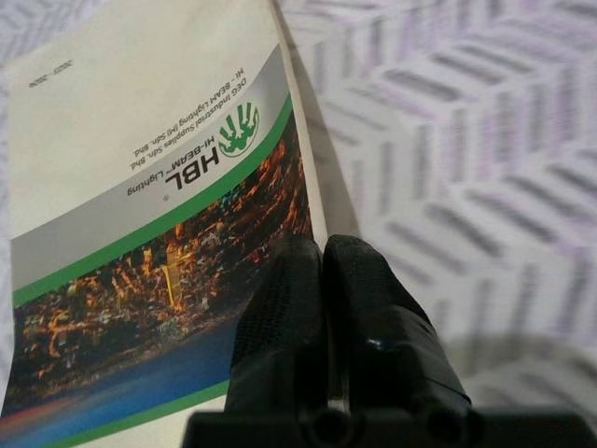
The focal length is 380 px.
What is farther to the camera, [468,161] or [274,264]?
[468,161]

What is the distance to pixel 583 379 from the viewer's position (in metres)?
0.105

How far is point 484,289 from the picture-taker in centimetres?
11.8

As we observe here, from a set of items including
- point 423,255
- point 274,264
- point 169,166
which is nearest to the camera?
point 274,264

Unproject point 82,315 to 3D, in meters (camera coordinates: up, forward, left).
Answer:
(-0.038, 0.149, 0.085)

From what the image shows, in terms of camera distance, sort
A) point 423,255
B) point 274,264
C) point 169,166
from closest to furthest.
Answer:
point 274,264 < point 423,255 < point 169,166

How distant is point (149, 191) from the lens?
14.9 centimetres

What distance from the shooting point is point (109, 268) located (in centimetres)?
15.0

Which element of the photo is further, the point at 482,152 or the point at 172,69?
the point at 172,69

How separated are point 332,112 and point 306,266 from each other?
0.088 m

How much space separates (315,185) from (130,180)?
0.078 metres

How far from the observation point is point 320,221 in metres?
0.120

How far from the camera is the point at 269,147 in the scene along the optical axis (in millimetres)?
140

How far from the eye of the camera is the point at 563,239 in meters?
0.115

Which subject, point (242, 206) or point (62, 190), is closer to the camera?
point (242, 206)

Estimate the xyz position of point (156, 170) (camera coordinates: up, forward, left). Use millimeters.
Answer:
(20, 150, 56)

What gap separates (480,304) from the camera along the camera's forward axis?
11.7 cm

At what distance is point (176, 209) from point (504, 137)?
12.0cm

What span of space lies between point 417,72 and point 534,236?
7.4cm

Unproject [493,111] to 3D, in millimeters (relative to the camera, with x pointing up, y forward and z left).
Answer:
(38, 132, -69)

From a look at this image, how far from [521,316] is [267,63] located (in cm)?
12.6

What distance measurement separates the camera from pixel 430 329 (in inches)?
2.61

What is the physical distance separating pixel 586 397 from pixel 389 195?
0.080 metres
